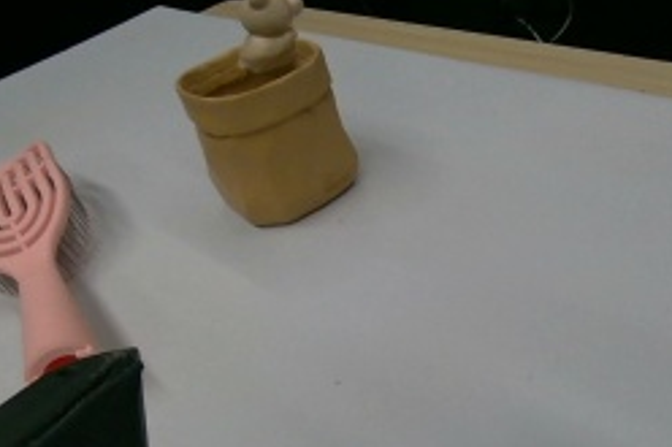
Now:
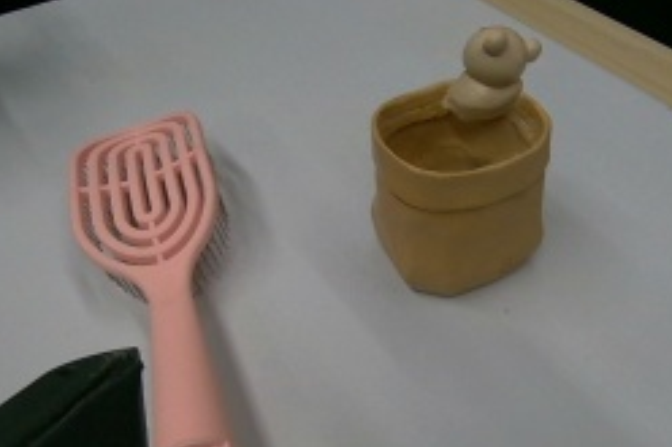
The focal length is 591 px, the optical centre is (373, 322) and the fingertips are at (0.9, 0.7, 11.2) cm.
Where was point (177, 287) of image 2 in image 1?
[41, 262]
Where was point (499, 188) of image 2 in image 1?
[288, 102]
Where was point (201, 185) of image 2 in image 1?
[53, 183]
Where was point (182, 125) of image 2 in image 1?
[33, 151]
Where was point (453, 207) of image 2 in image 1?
[255, 126]
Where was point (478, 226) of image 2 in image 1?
[284, 143]
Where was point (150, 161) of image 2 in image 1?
[7, 182]
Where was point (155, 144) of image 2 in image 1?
[12, 172]
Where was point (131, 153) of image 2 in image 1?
out of view
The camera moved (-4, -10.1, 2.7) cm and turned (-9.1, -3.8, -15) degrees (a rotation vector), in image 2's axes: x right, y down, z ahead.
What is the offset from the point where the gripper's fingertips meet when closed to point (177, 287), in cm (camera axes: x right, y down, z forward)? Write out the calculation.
In image 1: (41, 262)
Lens distortion: small
Corrected for the turn = (41, 262) rotated by (9.1, 3.8, 15) degrees = (117, 89)
Parallax in y = 89 - 287 = -198 px
Pixels from centre = 89 - 322 = -233 px
Depth = (focal length × move down - pixels from centre × move ahead) / parallax = (591 × (-10.1) - (-233) × 2.7) / (-198) = (-5969.1 - (-629.1)) / (-198) = -5340 / (-198) = 27.0 cm
Right of the camera = (x - centre x) × depth / focal length = (177 - 373) × 27.0 / 591 = -9.0 cm
Down from the camera = (y - centre y) × depth / focal length = (287 - 322) × 27.0 / 591 = -1.6 cm
From the fingertips = (right, down, depth) - fingertips = (-9.0, -1.6, 27.0) - (0.9, 0.7, 11.2) = (-9.9, -2.3, 15.8) cm
Is that point where the fingertips would close? no
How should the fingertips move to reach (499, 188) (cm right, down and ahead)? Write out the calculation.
In image 1: (288, 102)
Lens distortion: small
Corrected for the turn = (288, 102) rotated by (9.1, 3.8, 15) degrees = (399, -21)
Parallax in y = -21 - 188 = -209 px
Pixels from centre = -21 - 322 = -343 px
Depth = (focal length × move down - pixels from centre × move ahead) / parallax = (591 × (-10.1) - (-343) × 2.7) / (-209) = (-5969.1 - (-926.1)) / (-209) = -5043 / (-209) = 24.1 cm
Right of the camera = (x - centre x) × depth / focal length = (499 - 373) × 24.1 / 591 = 5.1 cm
Down from the camera = (y - centre y) × depth / focal length = (188 - 322) × 24.1 / 591 = -5.5 cm
From the fingertips = (right, down, depth) - fingertips = (5.1, -5.5, 24.1) - (0.9, 0.7, 11.2) = (4.2, -6.2, 12.9) cm
Is that point where the fingertips would close? no
